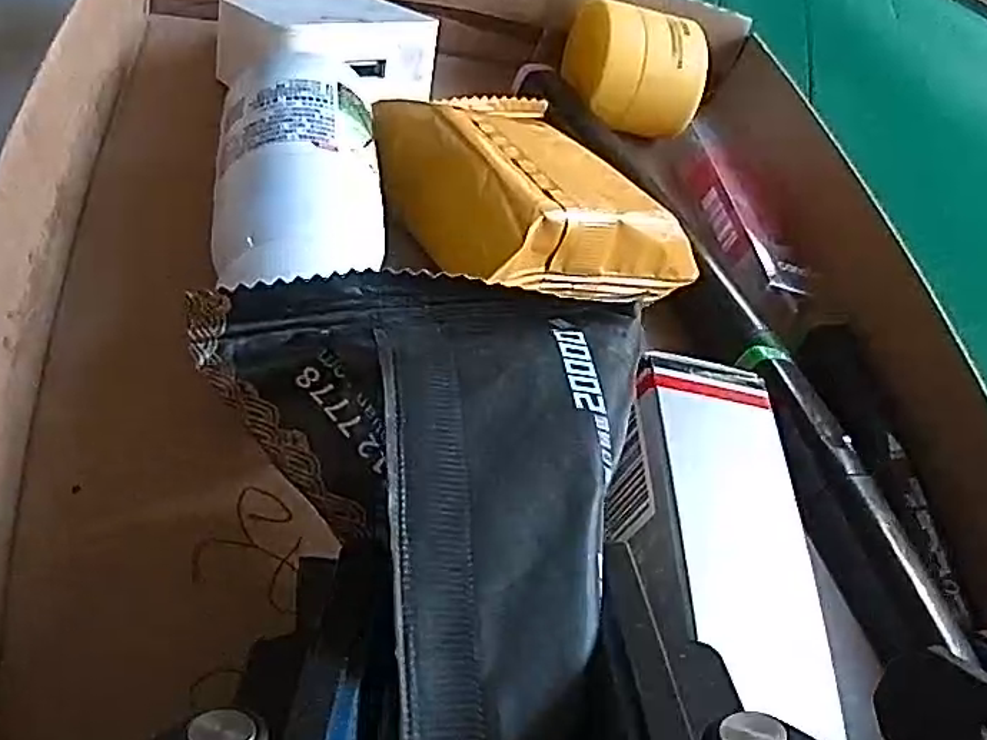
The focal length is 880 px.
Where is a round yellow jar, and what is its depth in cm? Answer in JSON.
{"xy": [638, 65], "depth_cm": 23.8}
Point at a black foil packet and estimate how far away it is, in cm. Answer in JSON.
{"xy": [481, 573], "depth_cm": 10.0}
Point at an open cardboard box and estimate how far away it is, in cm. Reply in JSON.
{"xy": [23, 315], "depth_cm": 14.8}
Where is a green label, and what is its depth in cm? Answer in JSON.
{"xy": [361, 112], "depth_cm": 17.7}
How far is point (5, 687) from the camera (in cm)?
11.8
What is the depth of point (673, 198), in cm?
24.5
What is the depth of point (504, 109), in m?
0.211
